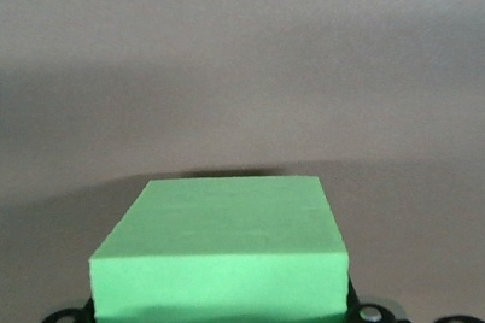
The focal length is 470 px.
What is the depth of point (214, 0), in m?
0.17
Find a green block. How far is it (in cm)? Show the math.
Location: (220, 275)
Opposite edges: (91, 280), (346, 280)
Span in pixels = 346 - 91 = 255 px
Physical span ~ 6.2 cm
Distance from the camera = focal length * physical span / span in pixels = 470 * 6.2 / 255 = 11.4 cm
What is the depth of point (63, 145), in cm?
18.0
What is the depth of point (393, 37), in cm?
18.4
